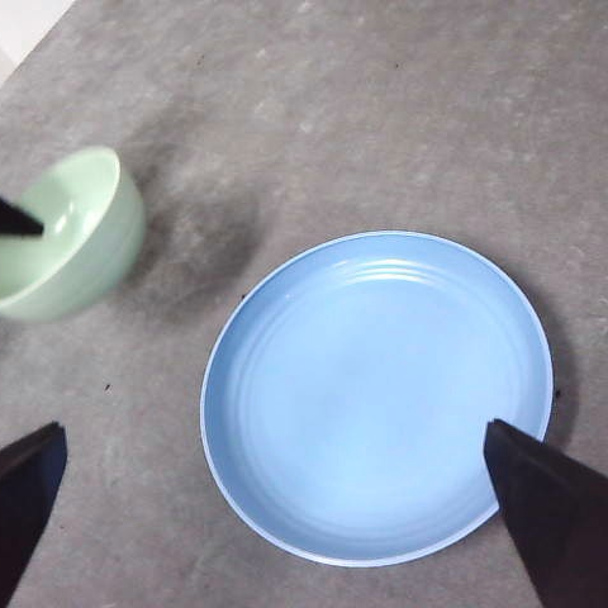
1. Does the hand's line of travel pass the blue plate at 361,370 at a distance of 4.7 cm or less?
No.
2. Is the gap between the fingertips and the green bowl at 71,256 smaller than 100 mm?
No.
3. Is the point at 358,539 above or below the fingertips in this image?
In the image, the point at 358,539 is below the fingertips.
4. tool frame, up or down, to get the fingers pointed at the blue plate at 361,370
Move the gripper down.
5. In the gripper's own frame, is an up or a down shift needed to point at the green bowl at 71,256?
Go down.
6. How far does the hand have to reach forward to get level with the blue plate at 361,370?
Still 202 mm.
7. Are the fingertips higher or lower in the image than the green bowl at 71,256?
The fingertips are lower in the image.
